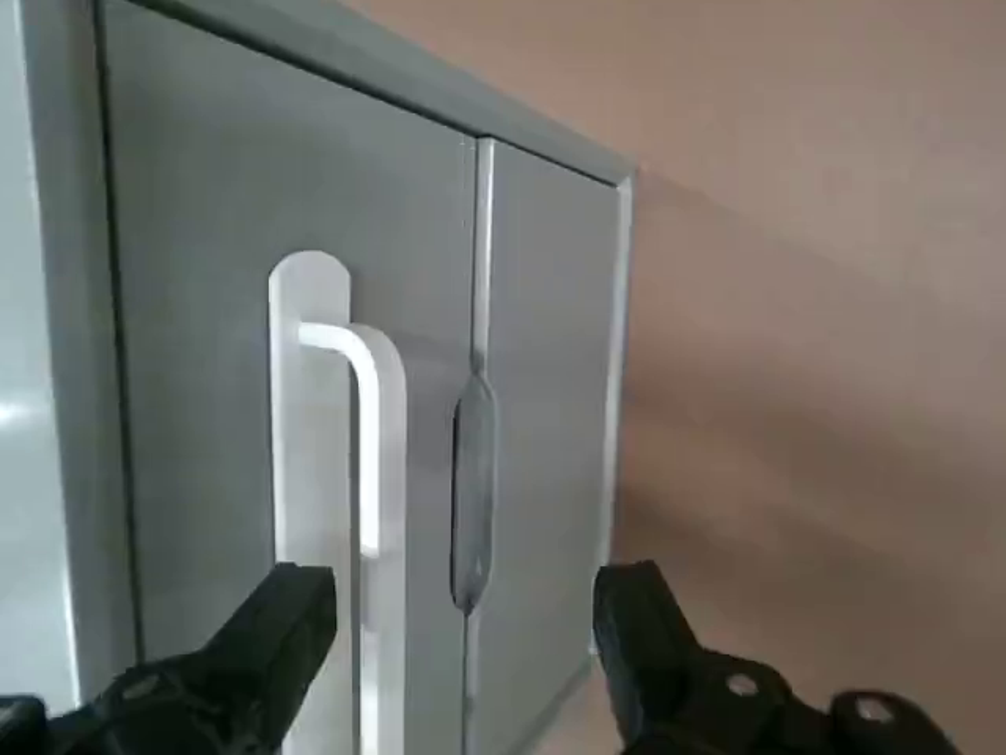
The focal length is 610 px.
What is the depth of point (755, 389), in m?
0.36
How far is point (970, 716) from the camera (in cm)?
32.7
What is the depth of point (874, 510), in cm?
33.9
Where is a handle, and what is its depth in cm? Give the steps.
Location: (365, 578)
Edges: (273, 504), (404, 502)
Size in pixels = √((404 - 273)² + (504 - 502)²) = 131 px
Actual size ≈ 3.8 cm
Distance = focal length × actual size / size in pixels = 610 × 3.8 / 131 = 17.7 cm
